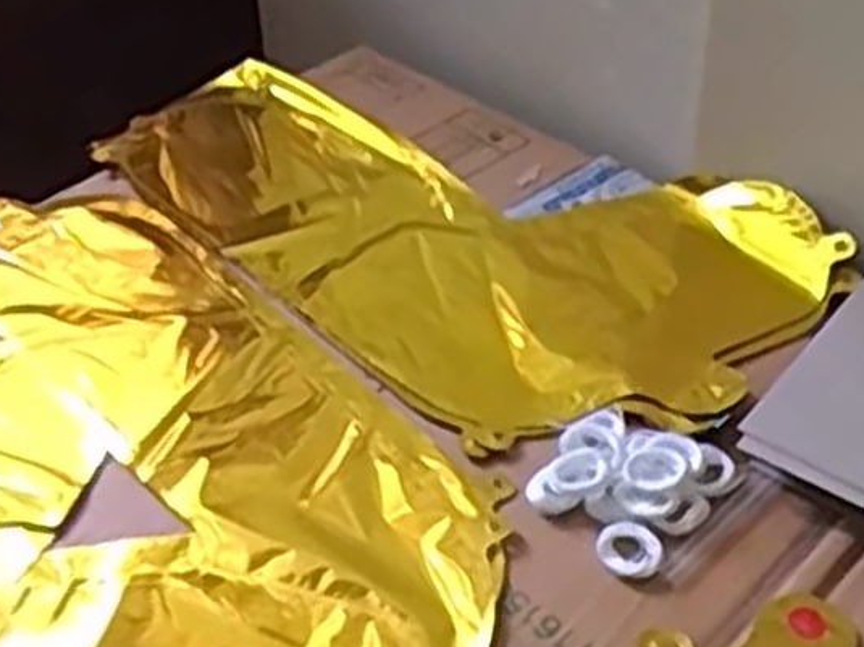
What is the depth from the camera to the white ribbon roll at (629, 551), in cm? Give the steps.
Edges: (595, 551), (665, 551)
Physical size parallel to the image plane ≈ 2.9 cm
Size in pixels = 665 - 595 = 70 px
Focal length ≈ 1280 px
Distance from the camera = focal length × physical size / size in pixels = 1280 × 2.9 / 70 = 53.0 cm
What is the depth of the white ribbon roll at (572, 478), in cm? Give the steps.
Edges: (527, 501), (607, 463)
Physical size parallel to the image plane ≈ 3.9 cm
Size in pixels = √((607 - 527)² + (501 - 463)²) = 89 px
Distance from the camera = focal length × physical size / size in pixels = 1280 × 3.9 / 89 = 56.1 cm
